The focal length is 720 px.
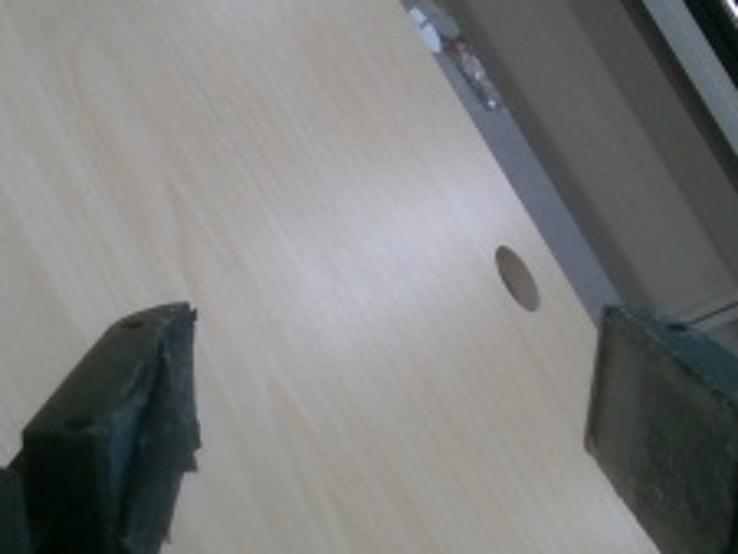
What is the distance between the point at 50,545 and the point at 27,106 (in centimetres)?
21.7

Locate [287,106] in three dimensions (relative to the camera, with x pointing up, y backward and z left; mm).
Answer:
(89, -376, 44)

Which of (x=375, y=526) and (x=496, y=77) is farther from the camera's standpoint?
(x=496, y=77)

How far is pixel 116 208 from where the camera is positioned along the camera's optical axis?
25.5cm

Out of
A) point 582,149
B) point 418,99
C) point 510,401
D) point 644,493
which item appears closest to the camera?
point 644,493

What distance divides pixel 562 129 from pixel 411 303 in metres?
1.57

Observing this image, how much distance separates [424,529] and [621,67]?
165.2 cm

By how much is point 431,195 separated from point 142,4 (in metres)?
0.21

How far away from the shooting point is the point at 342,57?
45.1 centimetres

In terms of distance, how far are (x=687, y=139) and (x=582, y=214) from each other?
29.6 centimetres

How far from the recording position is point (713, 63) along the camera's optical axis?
4.817 ft

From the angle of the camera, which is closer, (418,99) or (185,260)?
(185,260)

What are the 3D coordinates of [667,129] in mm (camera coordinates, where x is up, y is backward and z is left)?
(343, -1716, -692)

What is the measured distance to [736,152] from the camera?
1.53 meters

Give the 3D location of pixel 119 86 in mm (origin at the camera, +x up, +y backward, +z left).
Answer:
(77, -285, 101)

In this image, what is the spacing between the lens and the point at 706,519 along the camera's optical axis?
0.247 feet

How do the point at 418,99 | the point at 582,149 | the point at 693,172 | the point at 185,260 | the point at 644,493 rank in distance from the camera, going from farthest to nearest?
the point at 582,149
the point at 693,172
the point at 418,99
the point at 185,260
the point at 644,493

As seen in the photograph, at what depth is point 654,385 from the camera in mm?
86

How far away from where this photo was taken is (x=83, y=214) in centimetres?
24.3

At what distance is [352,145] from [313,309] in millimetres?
131

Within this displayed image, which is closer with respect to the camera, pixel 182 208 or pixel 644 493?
pixel 644 493

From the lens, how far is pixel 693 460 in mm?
78

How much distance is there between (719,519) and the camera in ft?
0.24
